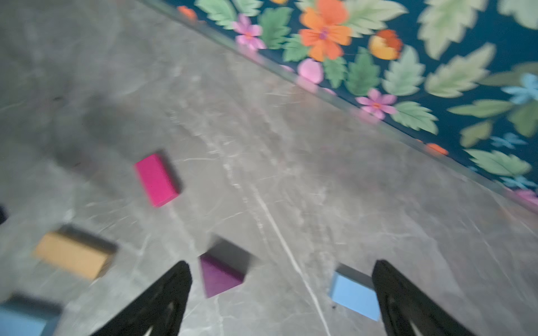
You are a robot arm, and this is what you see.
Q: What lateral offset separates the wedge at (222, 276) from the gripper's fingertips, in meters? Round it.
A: left by 0.06 m
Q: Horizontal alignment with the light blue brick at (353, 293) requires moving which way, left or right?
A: right
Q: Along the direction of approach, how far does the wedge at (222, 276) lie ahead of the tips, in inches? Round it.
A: 3 in
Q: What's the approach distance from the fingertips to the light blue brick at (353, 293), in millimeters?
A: 81 mm
